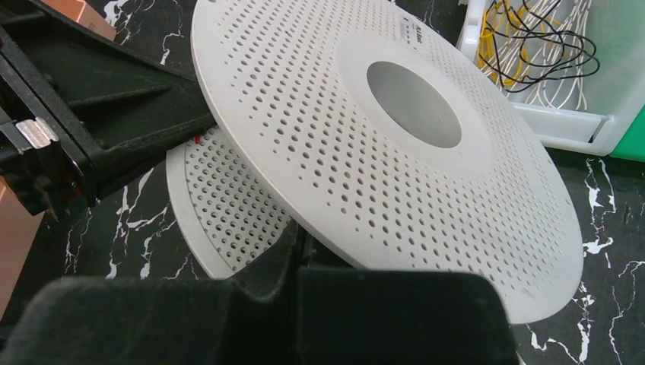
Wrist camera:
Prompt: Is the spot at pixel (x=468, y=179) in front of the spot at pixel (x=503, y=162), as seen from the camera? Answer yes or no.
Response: yes

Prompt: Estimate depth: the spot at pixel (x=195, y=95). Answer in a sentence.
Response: The z-distance from the camera to the spot at pixel (x=195, y=95) is 15.8 cm.

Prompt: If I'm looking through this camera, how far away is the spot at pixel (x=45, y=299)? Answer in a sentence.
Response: From the lens, the spot at pixel (x=45, y=299) is about 3.2 cm away.

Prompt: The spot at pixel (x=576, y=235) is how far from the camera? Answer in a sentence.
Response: The estimated depth of the spot at pixel (x=576, y=235) from the camera is 14.1 cm.

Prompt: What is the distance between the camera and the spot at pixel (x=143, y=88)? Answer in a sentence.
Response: As far as I can tell, the spot at pixel (x=143, y=88) is 14.2 cm from the camera.

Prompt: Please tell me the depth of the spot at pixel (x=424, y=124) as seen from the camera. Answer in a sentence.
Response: The spot at pixel (x=424, y=124) is at a depth of 15.1 cm.

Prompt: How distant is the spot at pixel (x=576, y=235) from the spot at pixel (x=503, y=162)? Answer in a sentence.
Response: Taking depth into account, the spot at pixel (x=503, y=162) and the spot at pixel (x=576, y=235) are 4.4 cm apart.

